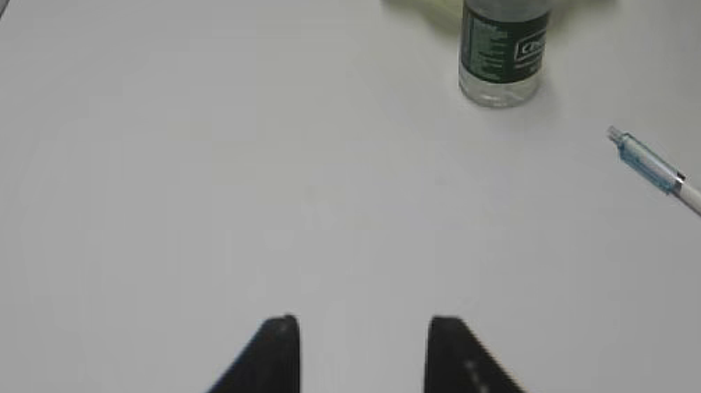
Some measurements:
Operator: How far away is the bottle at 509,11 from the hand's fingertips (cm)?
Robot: Roughly 36.3 cm.
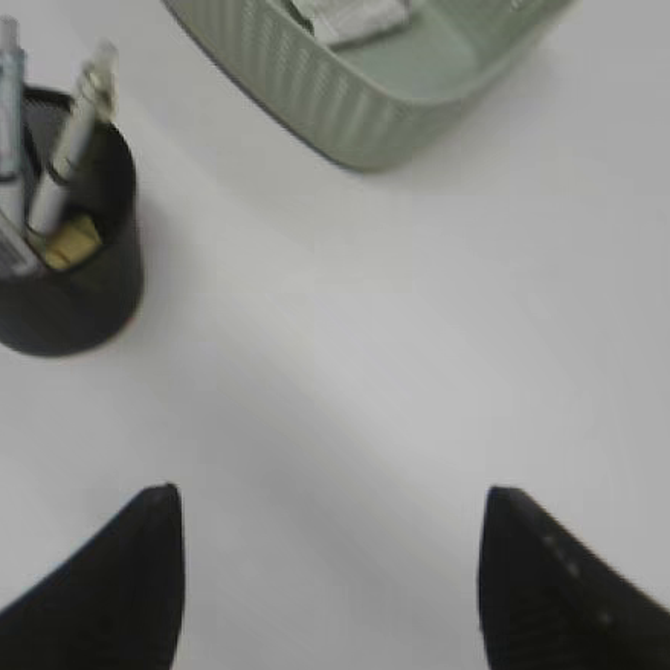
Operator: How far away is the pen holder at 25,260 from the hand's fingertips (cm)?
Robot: Roughly 22.3 cm.
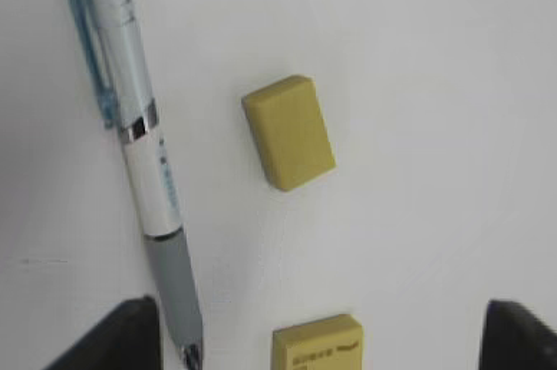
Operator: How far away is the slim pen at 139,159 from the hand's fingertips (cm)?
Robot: Roughly 10.3 cm.
